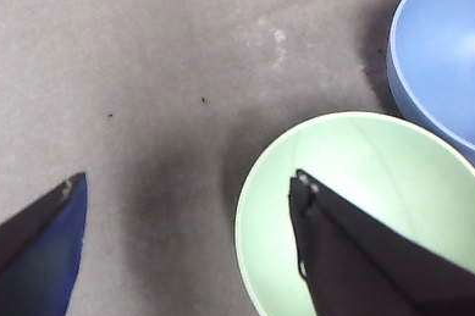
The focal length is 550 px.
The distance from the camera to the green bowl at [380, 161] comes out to 0.360 m.
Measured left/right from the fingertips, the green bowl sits 0.123 m to the right.
